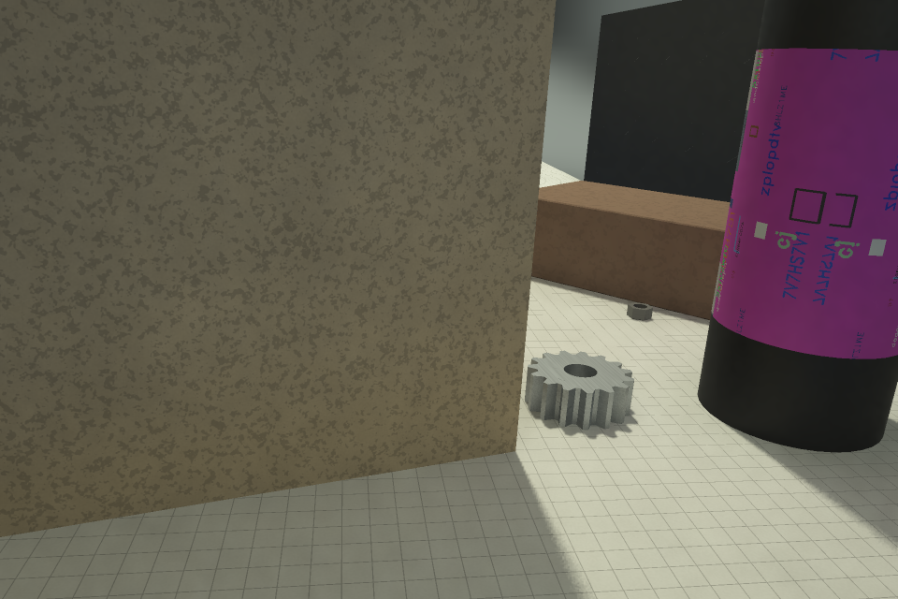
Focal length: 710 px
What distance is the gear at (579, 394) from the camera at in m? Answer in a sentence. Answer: It's about 0.290 metres away.
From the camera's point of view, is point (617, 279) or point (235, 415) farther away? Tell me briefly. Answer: Looks like point (617, 279).
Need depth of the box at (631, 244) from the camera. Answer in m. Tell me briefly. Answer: 0.454 metres from the camera.
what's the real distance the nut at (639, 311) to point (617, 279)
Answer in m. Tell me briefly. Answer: Somewhere around 0.044 metres.
